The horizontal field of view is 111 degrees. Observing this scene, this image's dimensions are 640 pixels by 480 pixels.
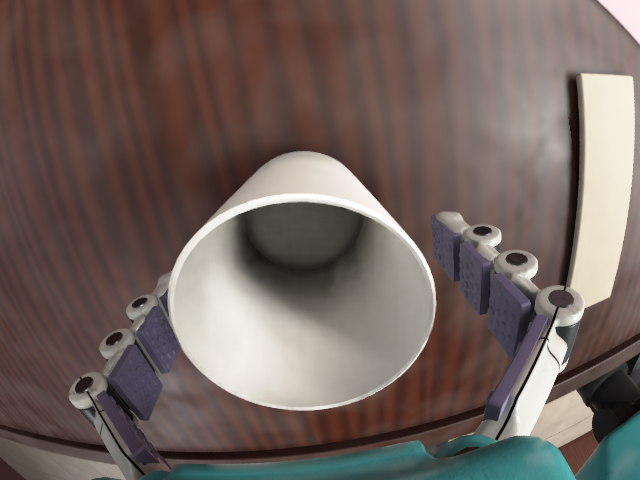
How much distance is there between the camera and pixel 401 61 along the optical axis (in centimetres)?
14.2

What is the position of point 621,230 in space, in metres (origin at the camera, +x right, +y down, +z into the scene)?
(0.229, -0.007, 0.176)

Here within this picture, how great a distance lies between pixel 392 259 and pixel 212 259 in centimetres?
6.6

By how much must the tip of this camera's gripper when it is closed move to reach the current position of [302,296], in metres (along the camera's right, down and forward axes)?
(-0.003, 0.016, 0.006)

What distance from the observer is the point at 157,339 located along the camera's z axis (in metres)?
0.112

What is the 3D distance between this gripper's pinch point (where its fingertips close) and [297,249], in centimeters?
2.4

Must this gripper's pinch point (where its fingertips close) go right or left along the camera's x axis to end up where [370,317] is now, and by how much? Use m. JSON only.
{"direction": "right", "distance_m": 0.025}

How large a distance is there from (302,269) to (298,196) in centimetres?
10.9

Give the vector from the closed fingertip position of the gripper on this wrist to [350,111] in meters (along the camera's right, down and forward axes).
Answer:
(0.020, -0.074, 0.003)

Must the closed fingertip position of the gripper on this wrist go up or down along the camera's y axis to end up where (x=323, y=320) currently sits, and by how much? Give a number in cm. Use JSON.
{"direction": "down", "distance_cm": 2.4}

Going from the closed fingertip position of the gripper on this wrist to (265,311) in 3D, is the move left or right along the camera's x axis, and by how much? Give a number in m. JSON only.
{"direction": "left", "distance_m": 0.018}

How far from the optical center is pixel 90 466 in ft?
5.759

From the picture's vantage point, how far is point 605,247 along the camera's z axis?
0.181 meters

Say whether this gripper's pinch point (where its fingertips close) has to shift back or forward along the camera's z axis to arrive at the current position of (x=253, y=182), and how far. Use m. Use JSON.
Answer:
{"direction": "back", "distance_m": 0.050}

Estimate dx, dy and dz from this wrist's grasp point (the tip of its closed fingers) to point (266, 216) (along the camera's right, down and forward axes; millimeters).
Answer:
(-21, -23, 14)

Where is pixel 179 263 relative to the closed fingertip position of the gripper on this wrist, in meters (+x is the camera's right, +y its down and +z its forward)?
(-0.029, -0.005, -0.073)

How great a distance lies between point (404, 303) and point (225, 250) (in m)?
0.074

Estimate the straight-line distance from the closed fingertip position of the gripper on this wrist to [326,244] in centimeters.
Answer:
2.5

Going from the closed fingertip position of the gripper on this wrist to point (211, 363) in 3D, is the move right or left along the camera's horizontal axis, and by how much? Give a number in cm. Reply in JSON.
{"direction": "left", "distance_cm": 2.9}

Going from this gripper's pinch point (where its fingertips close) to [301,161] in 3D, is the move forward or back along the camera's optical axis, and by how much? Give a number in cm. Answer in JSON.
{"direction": "back", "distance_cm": 2.8}
